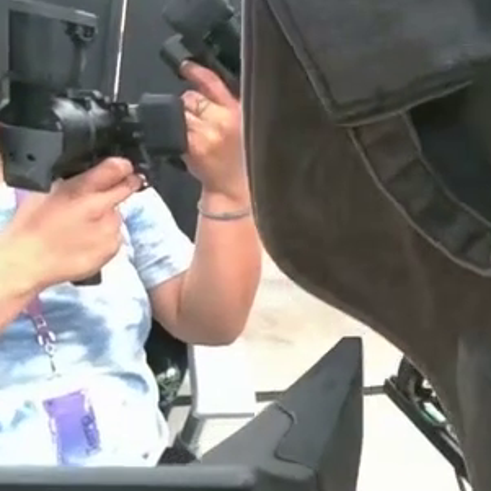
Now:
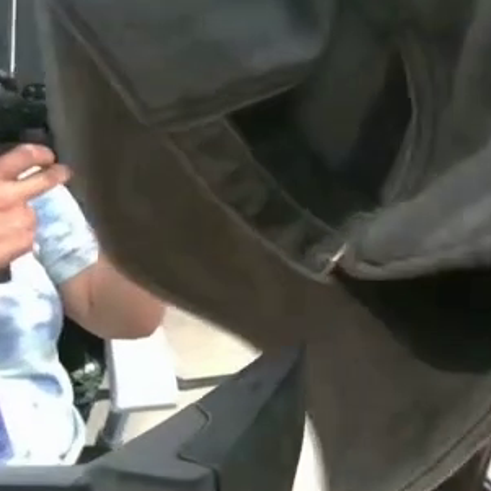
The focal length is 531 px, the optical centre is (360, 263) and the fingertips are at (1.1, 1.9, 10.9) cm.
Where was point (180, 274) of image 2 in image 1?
[335, 273]
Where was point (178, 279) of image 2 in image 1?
[332, 277]
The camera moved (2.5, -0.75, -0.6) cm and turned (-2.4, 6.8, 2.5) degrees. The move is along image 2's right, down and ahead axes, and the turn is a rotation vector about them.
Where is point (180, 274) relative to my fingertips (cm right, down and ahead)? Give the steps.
In image 1: (335, 273)
Lens distortion: small
Corrected for the turn = (335, 273) rotated by (2.4, -6.8, -2.5) degrees = (271, 253)
Disparity in x = 271 - 180 = 91 px
Pixels from centre = 271 - 360 = -89 px
Depth = (focal length × move right - pixels from centre × move ahead) / disparity = (531 × 2.5 - (-89) × (-0.6)) / 91 = (1327.5 - 53.4) / 91 = 1274.1 / 91 = 14.0 cm
Right of the camera = (x - centre x) × depth / focal length = (180 - 360) × 14.0 / 531 = -4.7 cm
Down from the camera = (y - centre y) × depth / focal length = (274 - 263) × 14.0 / 531 = 0.3 cm
Offset = (right, down, depth) - fingertips = (-4.7, 0.3, 14.0) - (1.1, 1.9, 10.9) = (-5.8, -1.6, 3.1) cm
Is that point where the fingertips would close? no
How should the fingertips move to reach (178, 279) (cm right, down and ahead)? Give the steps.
In image 1: (332, 277)
Lens distortion: small
Corrected for the turn = (332, 277) rotated by (2.4, -6.8, -2.5) degrees = (268, 257)
Disparity in x = 268 - 178 = 90 px
Pixels from centre = 268 - 360 = -92 px
Depth = (focal length × move right - pixels from centre × move ahead) / disparity = (531 × 2.5 - (-92) × (-0.6)) / 90 = (1327.5 - 55.2) / 90 = 1272.3 / 90 = 14.1 cm
Right of the camera = (x - centre x) × depth / focal length = (178 - 360) × 14.1 / 531 = -4.8 cm
Down from the camera = (y - centre y) × depth / focal length = (279 - 263) × 14.1 / 531 = 0.4 cm
Offset = (right, down, depth) - fingertips = (-4.8, 0.4, 14.1) - (1.1, 1.9, 10.9) = (-5.9, -1.5, 3.2) cm
Is that point where the fingertips would close? no
